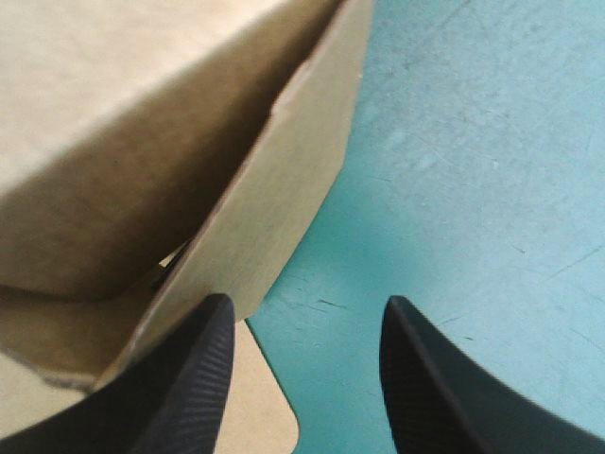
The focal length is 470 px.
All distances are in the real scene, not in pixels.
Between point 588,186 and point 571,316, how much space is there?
0.069 metres

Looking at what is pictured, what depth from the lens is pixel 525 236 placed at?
254 mm

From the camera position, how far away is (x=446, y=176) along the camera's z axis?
25.9cm

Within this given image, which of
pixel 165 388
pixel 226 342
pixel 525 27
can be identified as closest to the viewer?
pixel 165 388

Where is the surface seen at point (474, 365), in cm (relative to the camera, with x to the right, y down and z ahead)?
(3.2, 3.0, 8.7)

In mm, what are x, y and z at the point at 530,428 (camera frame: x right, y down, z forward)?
(32, 31, 66)

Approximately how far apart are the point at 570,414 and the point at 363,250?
0.459 ft

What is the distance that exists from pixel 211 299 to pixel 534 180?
206 mm

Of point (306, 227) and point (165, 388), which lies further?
point (306, 227)

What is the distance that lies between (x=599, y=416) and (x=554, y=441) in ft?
0.786

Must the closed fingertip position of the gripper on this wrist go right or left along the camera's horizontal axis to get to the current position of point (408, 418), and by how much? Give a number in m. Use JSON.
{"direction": "right", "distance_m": 0.020}

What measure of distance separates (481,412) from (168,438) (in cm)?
4.7

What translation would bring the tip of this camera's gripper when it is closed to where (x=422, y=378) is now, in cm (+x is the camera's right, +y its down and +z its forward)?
(2.1, 0.0, -3.5)

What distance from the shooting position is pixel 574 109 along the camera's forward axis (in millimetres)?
249

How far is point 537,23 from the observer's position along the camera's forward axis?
0.822 feet

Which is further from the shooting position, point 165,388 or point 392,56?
point 392,56

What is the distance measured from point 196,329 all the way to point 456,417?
53 millimetres

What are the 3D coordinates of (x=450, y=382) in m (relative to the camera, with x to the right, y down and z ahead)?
(0.025, 0.030, 0.080)

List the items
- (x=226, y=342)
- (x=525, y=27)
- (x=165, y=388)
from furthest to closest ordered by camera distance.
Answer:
(x=525, y=27), (x=226, y=342), (x=165, y=388)

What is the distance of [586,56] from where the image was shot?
24.8 cm

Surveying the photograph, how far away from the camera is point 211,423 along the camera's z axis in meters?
0.100

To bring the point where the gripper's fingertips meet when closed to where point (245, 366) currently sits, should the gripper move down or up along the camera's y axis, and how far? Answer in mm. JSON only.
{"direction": "down", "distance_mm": 64}

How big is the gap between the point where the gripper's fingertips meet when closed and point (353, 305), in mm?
151

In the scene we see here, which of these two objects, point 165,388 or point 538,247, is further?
point 538,247

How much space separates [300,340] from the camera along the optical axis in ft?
0.897

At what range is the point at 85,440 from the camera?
6.1cm

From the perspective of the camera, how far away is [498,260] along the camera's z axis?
256 mm
